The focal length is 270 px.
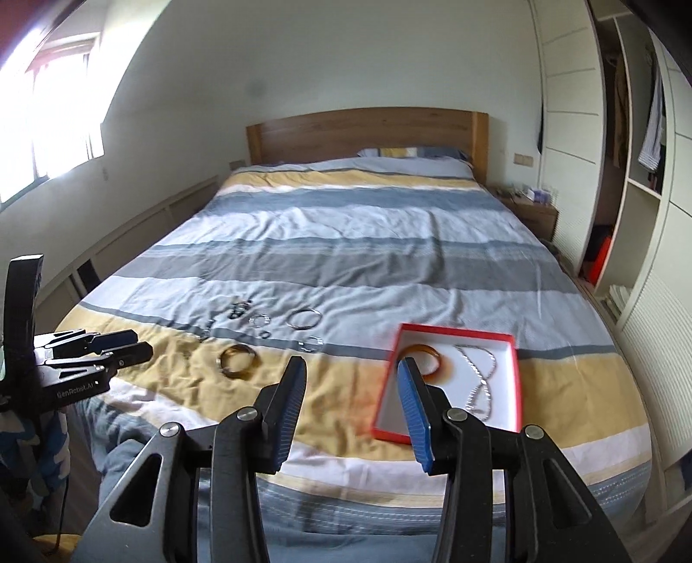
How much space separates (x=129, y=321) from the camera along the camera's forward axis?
1.810 feet

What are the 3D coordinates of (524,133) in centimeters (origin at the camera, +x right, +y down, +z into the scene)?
(131.0, -123.1, 143.3)

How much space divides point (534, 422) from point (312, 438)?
0.331 metres

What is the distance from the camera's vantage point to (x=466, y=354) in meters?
0.428

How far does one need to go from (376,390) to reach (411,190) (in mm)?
1152

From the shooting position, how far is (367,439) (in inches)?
13.13

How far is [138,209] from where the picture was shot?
133.0 cm

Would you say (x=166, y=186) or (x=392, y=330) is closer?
(x=392, y=330)

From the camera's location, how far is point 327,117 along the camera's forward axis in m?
1.651

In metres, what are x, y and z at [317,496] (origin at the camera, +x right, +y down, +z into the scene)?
(-0.043, 0.250, 0.260)

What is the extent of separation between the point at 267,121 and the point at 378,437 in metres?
2.231

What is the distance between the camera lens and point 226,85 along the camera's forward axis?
5.110ft

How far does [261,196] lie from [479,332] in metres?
1.367

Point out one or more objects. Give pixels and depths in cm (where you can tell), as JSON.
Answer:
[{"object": "wooden headboard", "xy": [368, 130], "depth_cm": 166.1}, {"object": "red box", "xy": [459, 331], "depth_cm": 43.3}, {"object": "window", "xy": [52, 108]}, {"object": "silver bangle", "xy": [305, 320]}, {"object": "amber bangle", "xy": [426, 355]}, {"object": "bedside table", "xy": [534, 217], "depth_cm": 145.0}]

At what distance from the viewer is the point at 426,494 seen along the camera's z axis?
0.831 feet

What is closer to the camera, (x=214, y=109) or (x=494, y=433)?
(x=494, y=433)

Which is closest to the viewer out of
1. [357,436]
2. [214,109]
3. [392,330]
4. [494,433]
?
[494,433]

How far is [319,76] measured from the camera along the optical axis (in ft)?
4.869
